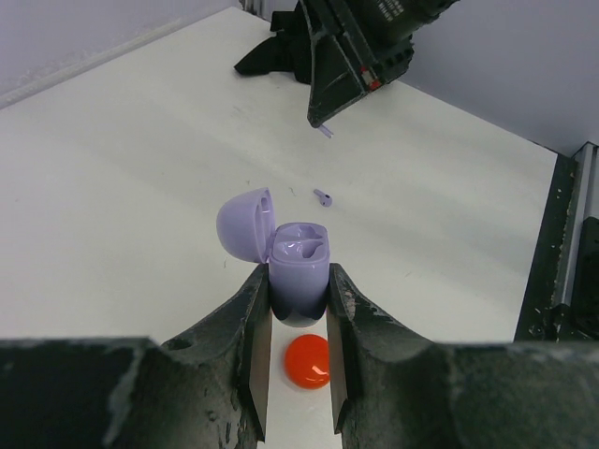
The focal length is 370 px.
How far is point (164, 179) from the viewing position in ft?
1.498

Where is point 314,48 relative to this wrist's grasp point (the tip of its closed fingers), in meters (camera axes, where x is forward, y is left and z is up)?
(0.156, -0.010, 0.167)

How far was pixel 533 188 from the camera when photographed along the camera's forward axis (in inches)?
21.81

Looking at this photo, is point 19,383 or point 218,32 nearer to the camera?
point 19,383

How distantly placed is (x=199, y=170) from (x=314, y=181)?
0.497 ft

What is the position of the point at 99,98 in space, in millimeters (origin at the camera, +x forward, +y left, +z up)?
(530, 301, 183)

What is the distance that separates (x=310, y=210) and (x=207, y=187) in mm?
132

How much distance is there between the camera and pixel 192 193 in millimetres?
450

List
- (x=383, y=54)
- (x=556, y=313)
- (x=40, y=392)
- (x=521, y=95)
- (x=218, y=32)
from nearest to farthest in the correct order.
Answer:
(x=40, y=392), (x=383, y=54), (x=556, y=313), (x=521, y=95), (x=218, y=32)

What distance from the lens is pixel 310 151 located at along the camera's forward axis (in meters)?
0.527

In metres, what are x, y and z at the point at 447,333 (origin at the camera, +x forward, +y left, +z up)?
(0.387, -0.152, -0.117)

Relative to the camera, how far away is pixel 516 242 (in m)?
0.481

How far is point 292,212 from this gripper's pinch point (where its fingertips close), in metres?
0.307

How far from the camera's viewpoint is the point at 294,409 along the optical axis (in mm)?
321

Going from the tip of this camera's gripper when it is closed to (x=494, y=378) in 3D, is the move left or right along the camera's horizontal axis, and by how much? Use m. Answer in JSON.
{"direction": "right", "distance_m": 0.019}

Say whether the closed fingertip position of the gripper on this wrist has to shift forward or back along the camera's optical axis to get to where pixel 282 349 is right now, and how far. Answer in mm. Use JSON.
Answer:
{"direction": "forward", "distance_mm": 201}

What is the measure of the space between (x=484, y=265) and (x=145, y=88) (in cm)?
54.7

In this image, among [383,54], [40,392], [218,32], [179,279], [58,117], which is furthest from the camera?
[218,32]

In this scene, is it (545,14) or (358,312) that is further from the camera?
(545,14)

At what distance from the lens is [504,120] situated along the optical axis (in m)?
0.694

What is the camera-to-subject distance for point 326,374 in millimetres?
328

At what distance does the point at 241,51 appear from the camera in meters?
0.663

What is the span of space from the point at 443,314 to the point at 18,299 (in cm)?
42.8

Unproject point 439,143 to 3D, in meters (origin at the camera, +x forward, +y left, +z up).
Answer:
(0.585, -0.216, 0.129)

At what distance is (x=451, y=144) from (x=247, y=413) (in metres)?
0.594

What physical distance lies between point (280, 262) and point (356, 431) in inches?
2.11

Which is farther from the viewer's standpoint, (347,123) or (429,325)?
(347,123)
